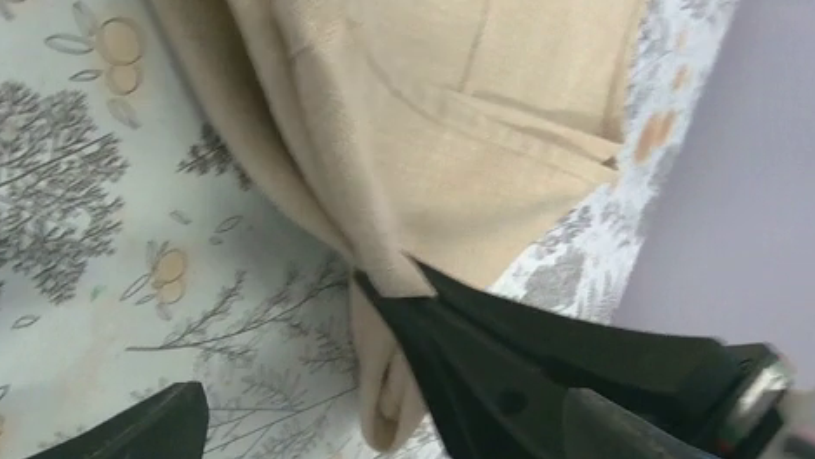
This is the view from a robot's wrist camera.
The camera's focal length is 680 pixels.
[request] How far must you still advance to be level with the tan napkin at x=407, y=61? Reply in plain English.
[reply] Along where the gripper points, the separation between its tips and the tan napkin at x=407, y=61 is 13.4cm.
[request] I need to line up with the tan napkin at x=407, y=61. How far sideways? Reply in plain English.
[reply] With respect to the gripper tips, the lateral displacement of the tan napkin at x=407, y=61 is 0.7cm right.
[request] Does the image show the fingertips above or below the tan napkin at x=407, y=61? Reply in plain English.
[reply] The fingertips appear below the tan napkin at x=407, y=61 in the image.
